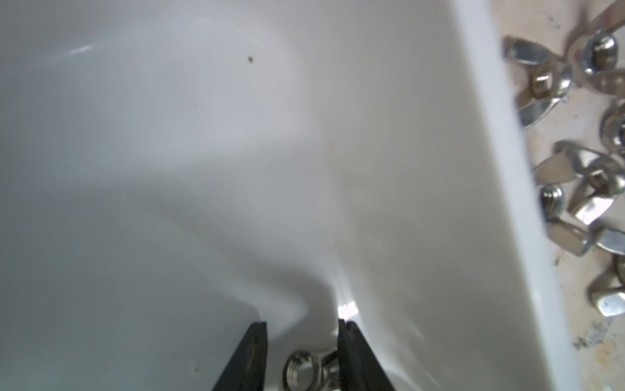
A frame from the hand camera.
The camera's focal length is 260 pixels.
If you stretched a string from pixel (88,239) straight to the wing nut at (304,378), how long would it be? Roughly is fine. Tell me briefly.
approx 85 millimetres
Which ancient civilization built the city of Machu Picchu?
Machu Picchu was built by the Inca civilization in the 15th century.
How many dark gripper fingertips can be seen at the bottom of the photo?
Two fingertips
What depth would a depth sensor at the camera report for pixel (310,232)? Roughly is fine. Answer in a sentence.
The depth is 98 millimetres.
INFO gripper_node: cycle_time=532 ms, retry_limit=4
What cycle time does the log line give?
The log line gives a cycle time of 532 ms.
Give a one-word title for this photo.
Hardware
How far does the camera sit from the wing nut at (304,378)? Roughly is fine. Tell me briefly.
Roughly 94 millimetres.
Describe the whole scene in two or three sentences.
A smooth white container fills most of the view, with the dark tips of a gripper reaching in at the bottom around a shiny metal wing nut. Outside the container on the right, more silver wing nuts lie in a loose pile on a pale, speckled surface.
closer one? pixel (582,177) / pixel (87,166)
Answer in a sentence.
Pixel (87,166) is closest.
